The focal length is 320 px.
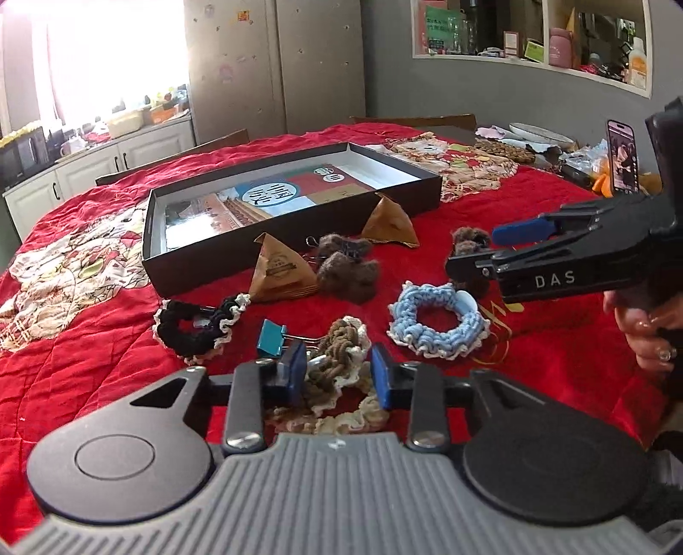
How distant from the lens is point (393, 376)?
3.92 inches

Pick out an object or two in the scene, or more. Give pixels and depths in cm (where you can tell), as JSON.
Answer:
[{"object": "phone", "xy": [623, 158]}, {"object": "brown crocheted scrunchie", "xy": [342, 354], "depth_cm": 14.3}, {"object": "light blue scrunchie", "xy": [440, 329]}, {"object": "teal binder clip", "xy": [271, 337], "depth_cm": 20.1}, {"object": "black scrunchie", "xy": [192, 329]}]

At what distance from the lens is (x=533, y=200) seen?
0.379 m

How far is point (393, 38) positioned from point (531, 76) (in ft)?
2.648

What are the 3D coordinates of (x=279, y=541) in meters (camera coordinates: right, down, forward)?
(-0.009, 0.040, 0.034)

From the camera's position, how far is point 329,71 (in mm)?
1407

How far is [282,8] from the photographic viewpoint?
3.669 feet

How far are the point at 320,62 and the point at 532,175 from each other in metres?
1.331

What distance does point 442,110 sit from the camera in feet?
4.005

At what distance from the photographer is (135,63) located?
4.829ft

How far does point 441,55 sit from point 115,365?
4.827 ft

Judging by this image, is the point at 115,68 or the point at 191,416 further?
the point at 115,68

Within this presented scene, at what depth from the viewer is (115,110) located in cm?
153.6

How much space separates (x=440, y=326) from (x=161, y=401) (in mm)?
178

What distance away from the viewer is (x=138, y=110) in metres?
1.481

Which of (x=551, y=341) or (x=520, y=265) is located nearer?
(x=520, y=265)

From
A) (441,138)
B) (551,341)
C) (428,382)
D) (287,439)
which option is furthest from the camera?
(441,138)

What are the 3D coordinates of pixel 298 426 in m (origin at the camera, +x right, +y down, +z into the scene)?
(-0.018, 0.069, 0.129)
